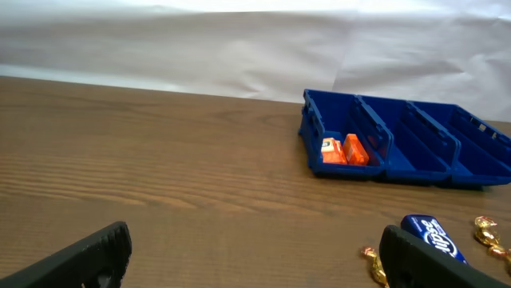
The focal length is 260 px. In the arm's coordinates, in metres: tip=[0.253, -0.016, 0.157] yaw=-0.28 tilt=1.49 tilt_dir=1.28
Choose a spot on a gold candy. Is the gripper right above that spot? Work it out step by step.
Gold candy: pixel (368, 252)
Spot straight below the gripper: below the picture
Error right in the picture ≈ 0.141 m
Error up in the picture ≈ 0.126 m
Picture right, in the arm's axes = (cos(yaw), sin(yaw)) = (cos(-0.28), sin(-0.28)) = (0.961, -0.276)
Picture up, in the arm's axes = (-sin(yaw), cos(yaw)) = (0.276, 0.961)
Move = error right × picture right + error up × picture up = 0.141 × (0.961, -0.276) + 0.126 × (0.276, 0.961) = (0.170, 0.082) m
Goal = tip + move = (0.253, -0.016) + (0.170, 0.082) = (0.423, 0.066) m
Length of the move = √(0.170² + 0.082²) = 0.189 m
Lined up (within 0.02 m)? 0.189 ≥ 0.02, so no
